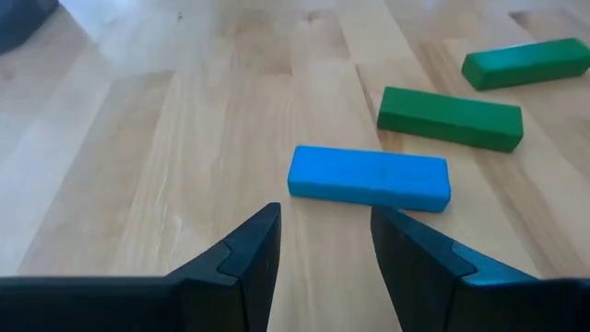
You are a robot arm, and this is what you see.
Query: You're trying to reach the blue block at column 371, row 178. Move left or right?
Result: The blue block at column 371, row 178 lies to the gripper's right.
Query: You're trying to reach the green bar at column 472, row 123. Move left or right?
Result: The green bar at column 472, row 123 lies to the gripper's right.
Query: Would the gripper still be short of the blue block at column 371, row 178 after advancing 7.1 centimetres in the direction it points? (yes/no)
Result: no
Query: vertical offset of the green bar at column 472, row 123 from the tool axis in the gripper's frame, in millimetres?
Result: For the arm to point straight at the green bar at column 472, row 123, its up/down shift in the gripper frame is 24 millimetres up.
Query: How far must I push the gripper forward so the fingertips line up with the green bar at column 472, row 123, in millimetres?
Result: The approach-axis offset between the TCP and the green bar at column 472, row 123 is 63 millimetres.
